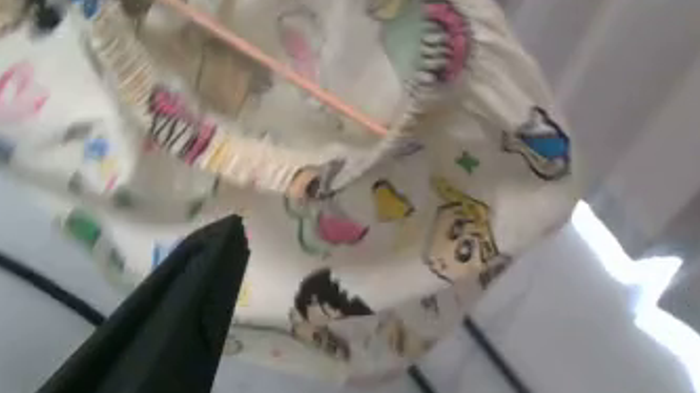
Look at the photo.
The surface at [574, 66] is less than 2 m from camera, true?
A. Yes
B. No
A
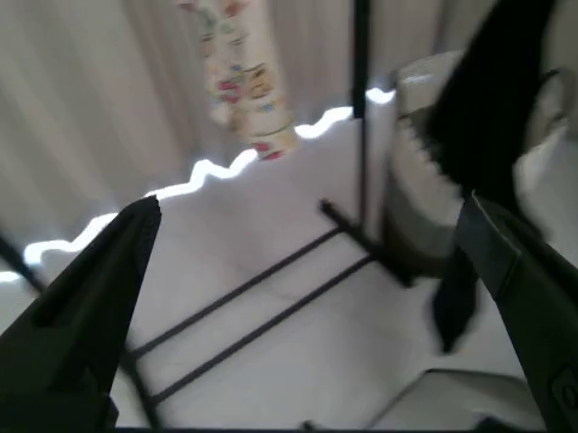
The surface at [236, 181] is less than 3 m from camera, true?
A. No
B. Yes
B
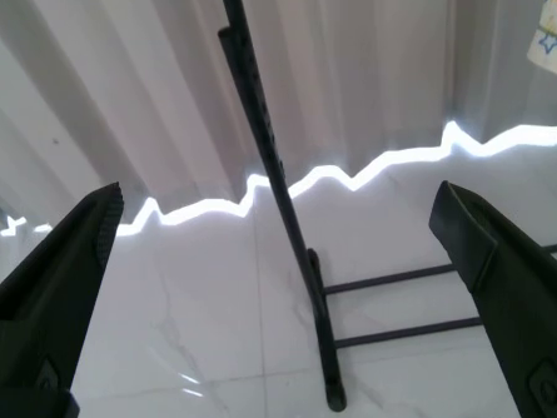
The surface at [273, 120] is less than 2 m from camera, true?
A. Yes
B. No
A
